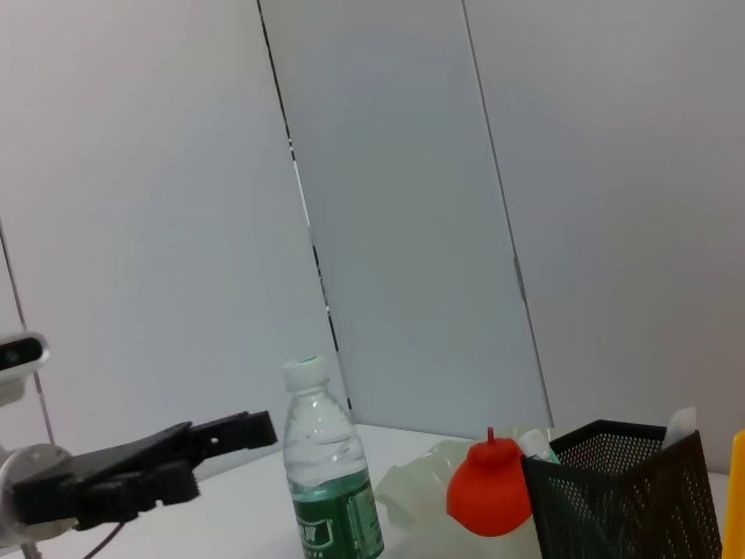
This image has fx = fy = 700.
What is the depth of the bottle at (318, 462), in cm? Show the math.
Physical size ≈ 5.9 cm
Opposite edges: (285, 469), (364, 453)
Size in the image = √((364 − 285)² + (469 − 453)²) = 81 px
Depth = focal length × physical size / size in the image = 700 × 5.9 / 81 = 51.0 cm
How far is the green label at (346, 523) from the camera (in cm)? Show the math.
Physical size ≈ 5.9 cm
Opposite edges: (299, 534), (377, 517)
Size in the image = √((377 − 299)² + (534 − 517)²) = 80 px
Depth = focal length × physical size / size in the image = 700 × 5.9 / 80 = 51.6 cm
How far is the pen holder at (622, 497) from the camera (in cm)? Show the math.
Physical size ≈ 9.9 cm
Opposite edges: (529, 489), (709, 489)
Size in the image = 709 − 529 = 180 px
Depth = focal length × physical size / size in the image = 700 × 9.9 / 180 = 38.5 cm
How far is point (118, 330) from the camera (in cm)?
90.5
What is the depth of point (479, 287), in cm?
79.4
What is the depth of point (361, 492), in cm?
51.7
